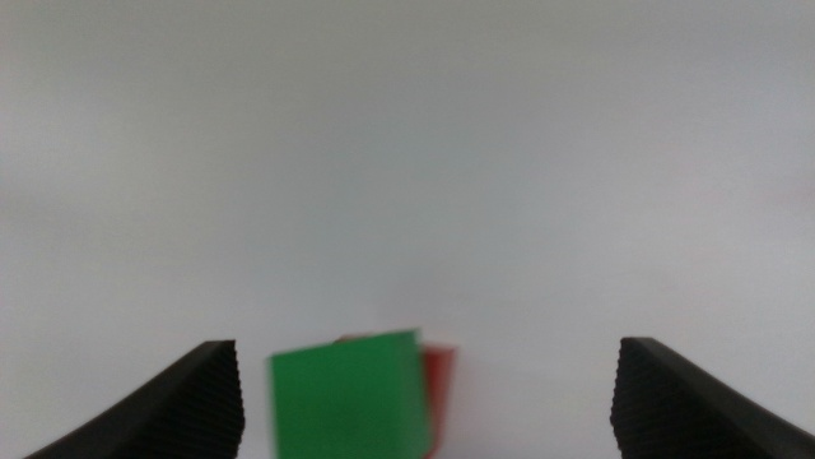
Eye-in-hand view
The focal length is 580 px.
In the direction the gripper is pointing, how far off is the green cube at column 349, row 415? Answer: about 71 millimeters
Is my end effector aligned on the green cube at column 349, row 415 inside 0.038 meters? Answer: no
